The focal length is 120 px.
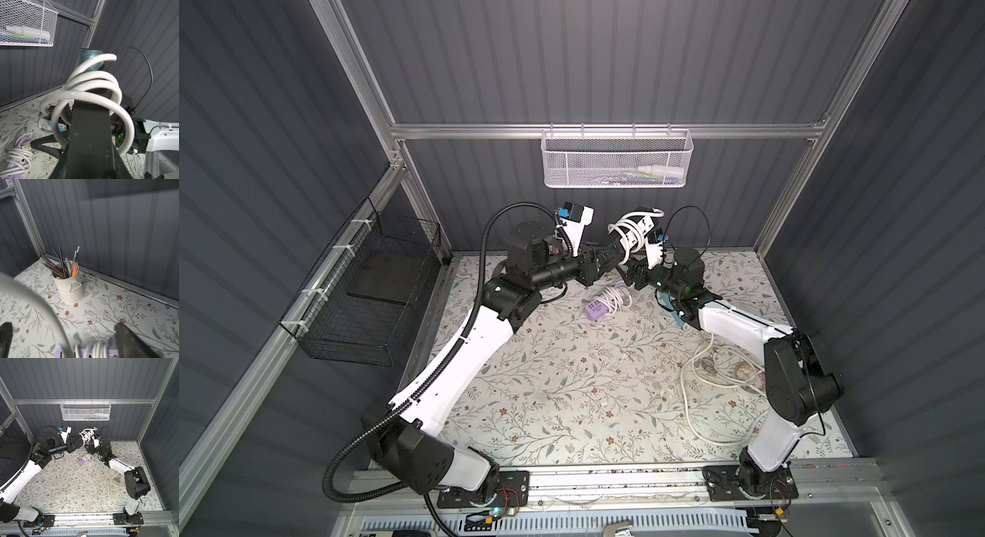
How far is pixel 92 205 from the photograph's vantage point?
0.38m

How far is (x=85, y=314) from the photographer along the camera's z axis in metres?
0.38

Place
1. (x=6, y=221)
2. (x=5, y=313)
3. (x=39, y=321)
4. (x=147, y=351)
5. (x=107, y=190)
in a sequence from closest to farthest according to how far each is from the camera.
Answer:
(x=147, y=351), (x=107, y=190), (x=39, y=321), (x=5, y=313), (x=6, y=221)

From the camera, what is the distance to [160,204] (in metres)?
0.29

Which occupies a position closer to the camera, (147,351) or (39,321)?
(147,351)

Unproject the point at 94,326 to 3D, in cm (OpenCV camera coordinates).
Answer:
(1.0, 15.4, 35.3)

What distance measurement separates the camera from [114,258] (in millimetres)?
454

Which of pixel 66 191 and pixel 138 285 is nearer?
pixel 66 191

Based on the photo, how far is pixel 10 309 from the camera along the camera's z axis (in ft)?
1.38

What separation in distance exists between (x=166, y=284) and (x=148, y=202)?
0.23m

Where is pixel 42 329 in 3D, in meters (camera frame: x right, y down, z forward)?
(-0.153, 0.180, 0.357)

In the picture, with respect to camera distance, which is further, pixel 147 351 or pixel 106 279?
pixel 106 279

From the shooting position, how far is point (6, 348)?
7.8 cm

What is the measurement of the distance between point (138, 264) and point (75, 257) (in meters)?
0.20

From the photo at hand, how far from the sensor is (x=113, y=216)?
1.196ft

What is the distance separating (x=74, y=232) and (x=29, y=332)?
38.6cm

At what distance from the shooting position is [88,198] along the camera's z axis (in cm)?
37.2

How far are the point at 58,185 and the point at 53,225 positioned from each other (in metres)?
0.18

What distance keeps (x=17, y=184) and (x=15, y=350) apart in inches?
26.26

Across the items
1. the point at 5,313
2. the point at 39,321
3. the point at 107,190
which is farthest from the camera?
the point at 5,313

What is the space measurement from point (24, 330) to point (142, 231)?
0.45 meters

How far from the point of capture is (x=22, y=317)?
39.1 cm

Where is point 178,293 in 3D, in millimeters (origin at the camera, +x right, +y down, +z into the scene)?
(243, 64, 397)
